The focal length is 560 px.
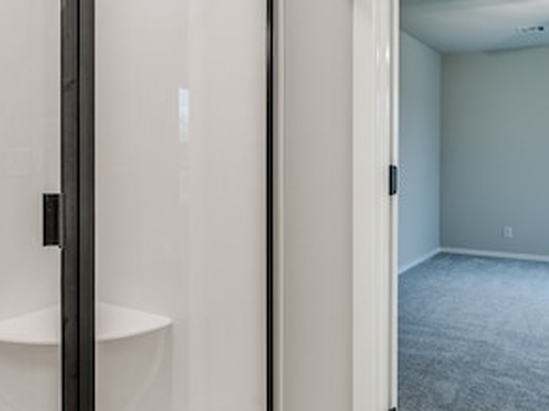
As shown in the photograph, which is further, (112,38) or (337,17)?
(337,17)

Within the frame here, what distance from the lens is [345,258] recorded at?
1.71m

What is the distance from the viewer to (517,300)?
15.8 feet

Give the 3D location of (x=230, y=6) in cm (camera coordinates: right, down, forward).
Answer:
(-13, -61, 170)

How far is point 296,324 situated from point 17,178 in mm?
962

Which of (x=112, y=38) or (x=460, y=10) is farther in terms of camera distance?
(x=460, y=10)

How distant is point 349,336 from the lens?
67.9 inches

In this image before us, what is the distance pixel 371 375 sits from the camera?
1.69 m

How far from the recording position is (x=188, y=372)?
176cm

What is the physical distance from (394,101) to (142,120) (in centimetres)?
77

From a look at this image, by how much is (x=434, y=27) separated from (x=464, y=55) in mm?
1500

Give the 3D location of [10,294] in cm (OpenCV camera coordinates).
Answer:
(-64, 21, 140)

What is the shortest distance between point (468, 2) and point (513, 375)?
3144 mm

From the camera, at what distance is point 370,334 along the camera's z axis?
1.68 metres

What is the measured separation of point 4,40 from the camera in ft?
4.39

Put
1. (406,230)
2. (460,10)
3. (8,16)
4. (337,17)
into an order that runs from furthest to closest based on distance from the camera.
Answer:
(406,230) > (460,10) > (337,17) > (8,16)

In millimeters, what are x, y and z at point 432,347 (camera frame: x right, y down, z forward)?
(1017, 904, 3644)

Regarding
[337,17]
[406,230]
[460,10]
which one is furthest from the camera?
[406,230]

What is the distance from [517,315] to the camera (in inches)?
171

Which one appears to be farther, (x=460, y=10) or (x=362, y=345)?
(x=460, y=10)

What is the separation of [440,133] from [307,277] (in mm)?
5832

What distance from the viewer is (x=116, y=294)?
1403mm

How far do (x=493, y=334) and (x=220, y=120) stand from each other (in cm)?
296
